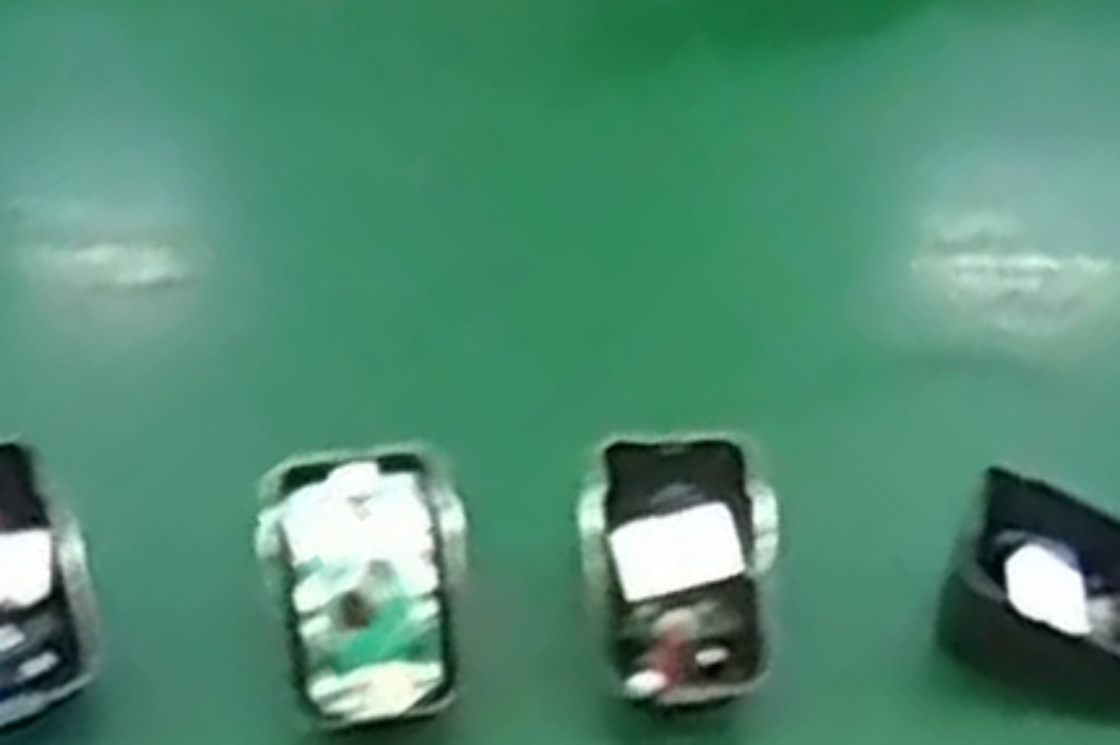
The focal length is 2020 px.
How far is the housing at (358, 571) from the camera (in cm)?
49.8
